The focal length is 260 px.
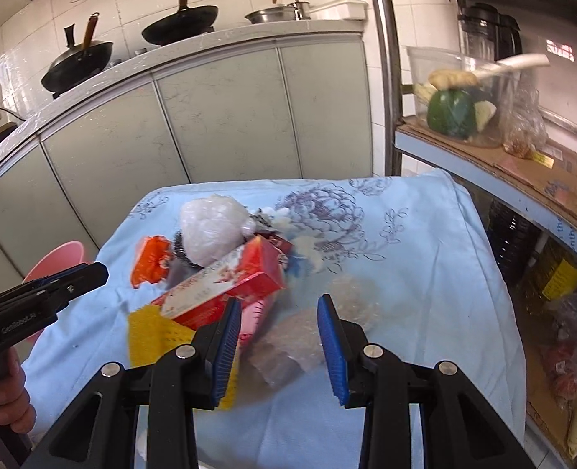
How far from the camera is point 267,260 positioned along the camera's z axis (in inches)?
6.84

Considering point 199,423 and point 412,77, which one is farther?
point 412,77

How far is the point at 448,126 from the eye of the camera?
34.5 cm

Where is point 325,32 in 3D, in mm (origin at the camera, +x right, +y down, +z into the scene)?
(136, -708, 691)

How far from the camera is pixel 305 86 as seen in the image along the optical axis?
30.74 inches

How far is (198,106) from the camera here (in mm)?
659

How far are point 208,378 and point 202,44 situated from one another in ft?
2.57

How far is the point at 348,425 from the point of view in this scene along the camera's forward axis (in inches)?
5.22

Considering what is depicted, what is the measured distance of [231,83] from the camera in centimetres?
66.6

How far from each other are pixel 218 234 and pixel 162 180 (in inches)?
25.68

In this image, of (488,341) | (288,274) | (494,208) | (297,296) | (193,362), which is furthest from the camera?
(494,208)

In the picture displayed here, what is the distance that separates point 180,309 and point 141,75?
68.6 cm

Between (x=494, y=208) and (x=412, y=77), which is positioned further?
(x=494, y=208)

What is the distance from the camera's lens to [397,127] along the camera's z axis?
0.43 meters

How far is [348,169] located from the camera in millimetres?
1069

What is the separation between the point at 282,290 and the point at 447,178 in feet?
0.85

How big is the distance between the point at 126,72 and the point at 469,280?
82.3 cm

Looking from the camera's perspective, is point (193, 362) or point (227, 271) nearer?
point (193, 362)

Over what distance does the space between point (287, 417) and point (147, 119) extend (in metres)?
0.76

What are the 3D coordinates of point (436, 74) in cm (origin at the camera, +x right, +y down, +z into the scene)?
(24.1, -25.7, 30.4)

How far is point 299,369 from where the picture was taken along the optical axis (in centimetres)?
17.3

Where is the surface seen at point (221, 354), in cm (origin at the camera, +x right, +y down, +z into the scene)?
(-2.3, 4.1, 7.9)

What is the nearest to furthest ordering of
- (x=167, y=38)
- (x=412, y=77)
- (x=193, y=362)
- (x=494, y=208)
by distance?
(x=193, y=362)
(x=412, y=77)
(x=494, y=208)
(x=167, y=38)
